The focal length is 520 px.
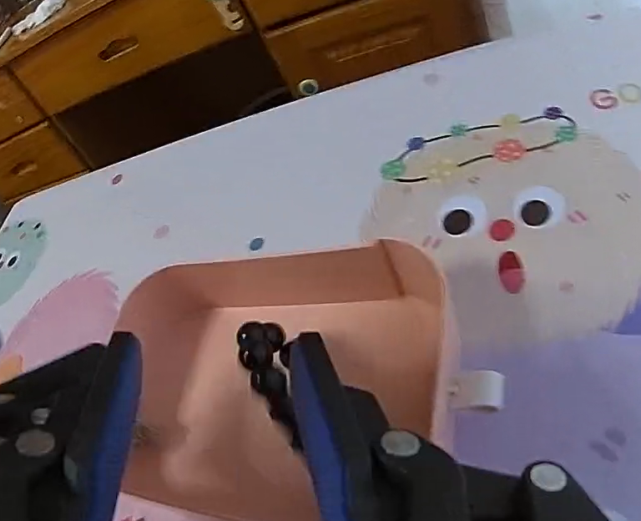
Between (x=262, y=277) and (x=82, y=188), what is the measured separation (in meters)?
0.296

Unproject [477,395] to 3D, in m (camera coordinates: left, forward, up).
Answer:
(-0.063, 0.191, -0.053)

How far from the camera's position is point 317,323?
0.899 ft

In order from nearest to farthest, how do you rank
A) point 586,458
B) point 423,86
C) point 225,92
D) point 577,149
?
point 586,458 → point 577,149 → point 423,86 → point 225,92

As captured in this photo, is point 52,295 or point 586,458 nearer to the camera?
point 586,458

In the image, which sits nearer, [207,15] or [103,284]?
[103,284]

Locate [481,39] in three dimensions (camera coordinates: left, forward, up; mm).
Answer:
(-287, 781, 360)

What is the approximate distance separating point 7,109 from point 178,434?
0.957m

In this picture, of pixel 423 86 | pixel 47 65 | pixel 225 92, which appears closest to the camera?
pixel 423 86

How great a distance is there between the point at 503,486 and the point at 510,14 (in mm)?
486

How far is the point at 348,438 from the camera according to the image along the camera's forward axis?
0.276 feet

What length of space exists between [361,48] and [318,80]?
0.101m

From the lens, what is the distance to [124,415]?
3.63 inches

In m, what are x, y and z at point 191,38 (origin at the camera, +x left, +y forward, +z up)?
(0.210, 0.791, 0.378)

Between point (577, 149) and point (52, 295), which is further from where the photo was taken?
point (52, 295)

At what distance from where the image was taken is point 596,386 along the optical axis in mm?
200

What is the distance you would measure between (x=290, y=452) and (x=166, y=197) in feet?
0.809

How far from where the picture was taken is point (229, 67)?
3.820 ft

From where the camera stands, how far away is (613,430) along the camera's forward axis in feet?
0.610

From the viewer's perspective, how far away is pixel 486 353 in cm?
23.1

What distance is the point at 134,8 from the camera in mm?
738

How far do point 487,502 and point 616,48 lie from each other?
35.8cm

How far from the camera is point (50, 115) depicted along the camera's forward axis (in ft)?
3.043
